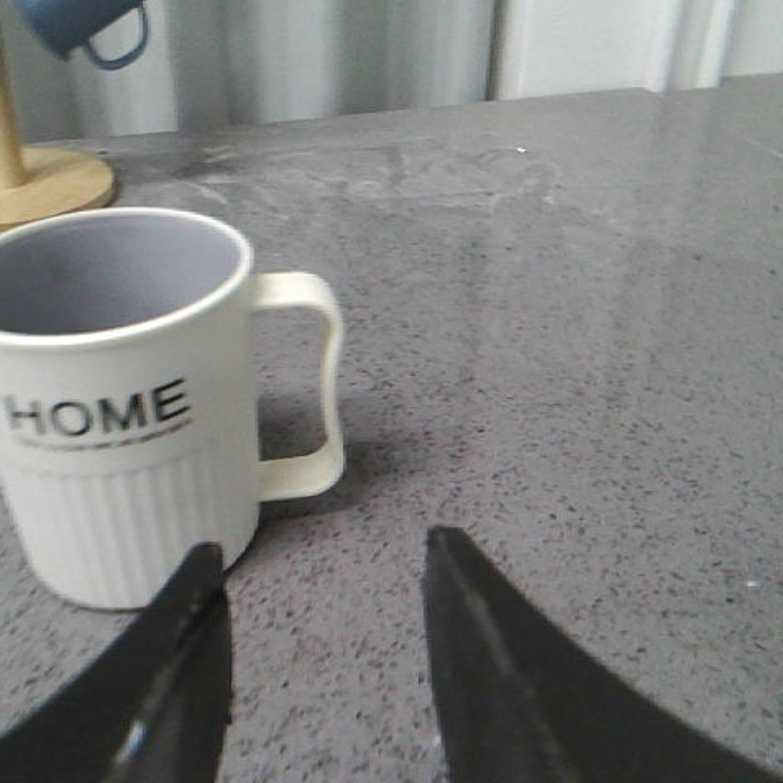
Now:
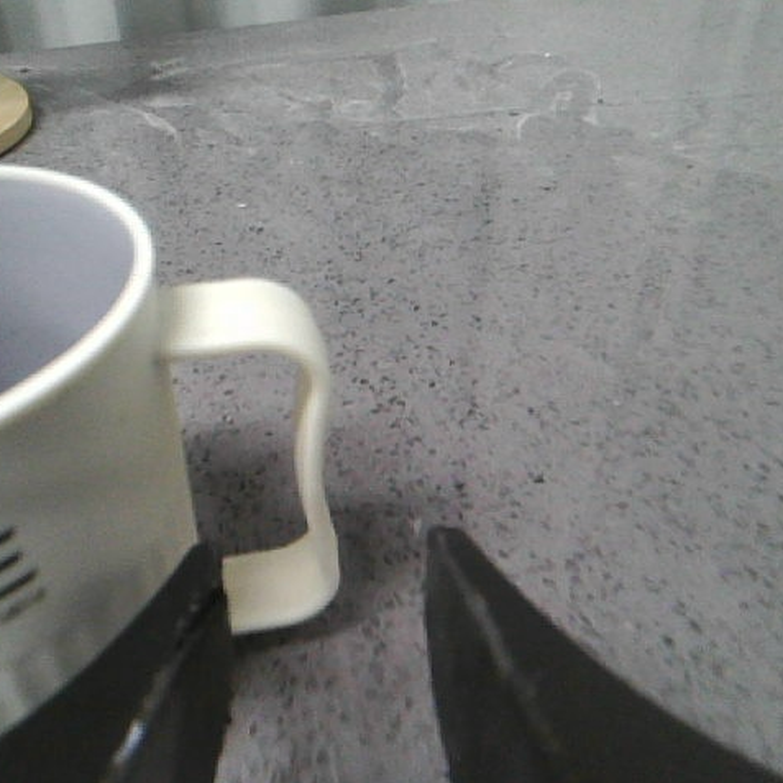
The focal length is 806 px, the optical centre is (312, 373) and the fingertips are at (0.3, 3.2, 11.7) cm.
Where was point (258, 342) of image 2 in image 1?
[306, 302]
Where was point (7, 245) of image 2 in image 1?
[157, 254]
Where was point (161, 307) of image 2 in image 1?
[251, 284]
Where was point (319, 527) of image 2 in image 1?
[334, 437]
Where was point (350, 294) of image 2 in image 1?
[357, 316]
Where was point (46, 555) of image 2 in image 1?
[195, 399]
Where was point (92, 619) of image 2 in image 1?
[210, 447]
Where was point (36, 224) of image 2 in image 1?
[176, 242]
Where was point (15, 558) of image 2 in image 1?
[181, 396]
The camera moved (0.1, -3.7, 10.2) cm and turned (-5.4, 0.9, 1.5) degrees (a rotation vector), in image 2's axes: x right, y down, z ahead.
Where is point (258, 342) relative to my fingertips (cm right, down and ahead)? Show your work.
Match in image 1: (306, 302)
Lens distortion: small
With the camera's turn undone = (306, 302) rotated by (5.4, -0.9, -1.5) degrees = (290, 225)
Shift in y = 225 - 342 = -117 px
Pixels from centre = 225 - 373 = -148 px
Depth = (focal length × move down - pixels from centre × move ahead) / shift = (806 × (-3.7) - (-148) × 10.2) / (-117) = (-2982.2 - (-1509.6)) / (-117) = -1472.6 / (-117) = 12.6 cm
Right of the camera = (x - centre x) × depth / focal length = (258 - 312) × 12.6 / 806 = -0.8 cm
Down from the camera = (y - centre y) × depth / focal length = (342 - 373) × 12.6 / 806 = -0.5 cm
Offset = (right, down, depth) - fingertips = (-0.8, -0.5, 12.6) - (0.3, 3.2, 11.7) = (-1.1, -3.7, 0.9) cm
Between the fingers? no
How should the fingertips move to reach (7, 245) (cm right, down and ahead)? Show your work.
Match in image 1: (157, 254)
Lens distortion: small
With the camera's turn undone = (157, 254) rotated by (5.4, -0.9, -1.5) degrees = (137, 179)
Shift in x = 137 - 7 = 130 px
Pixels from centre = 137 - 312 = -175 px
Depth = (focal length × move right - pixels from centre × move ahead) / shift = (806 × 0.1 - (-175) × 10.2) / 130 = (80.6 - (-1785)) / 130 = 1865.6 / 130 = 14.4 cm
Right of the camera = (x - centre x) × depth / focal length = (7 - 312) × 14.4 / 806 = -5.4 cm
Down from the camera = (y - centre y) × depth / focal length = (245 - 373) × 14.4 / 806 = -2.3 cm
Offset = (right, down, depth) - fingertips = (-5.4, -2.3, 14.4) - (0.3, 3.2, 11.7) = (-5.7, -5.5, 2.7) cm
Between the fingers? no
